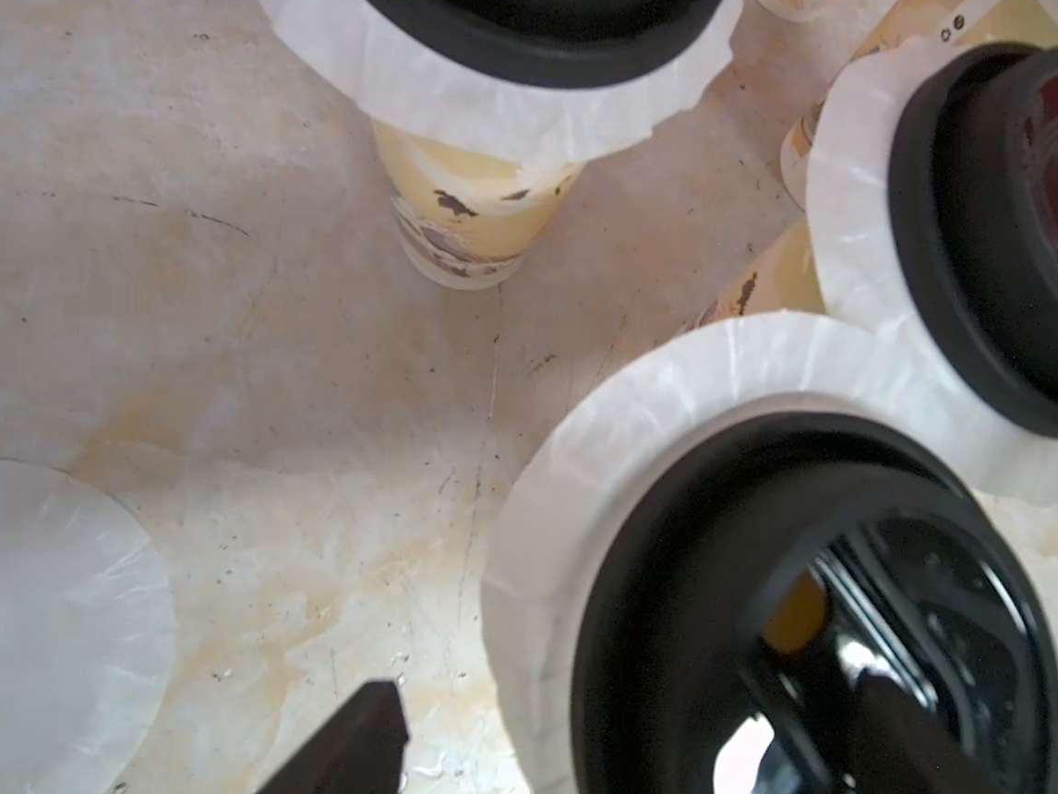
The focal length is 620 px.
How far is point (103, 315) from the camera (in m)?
0.23
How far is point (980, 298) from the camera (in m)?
0.12
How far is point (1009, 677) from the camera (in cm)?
10.1
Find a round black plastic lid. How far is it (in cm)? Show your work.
Position in the image: (806, 498)
Opposite edges: (574, 752), (1023, 574)
Size in pixels = √((1023 − 574)² + (752 − 574)²) = 483 px
True size ≈ 7.7 cm
Distance from the camera = focal length × true size ÷ size in pixels = 620 × 7.7 ÷ 483 = 9.9 cm
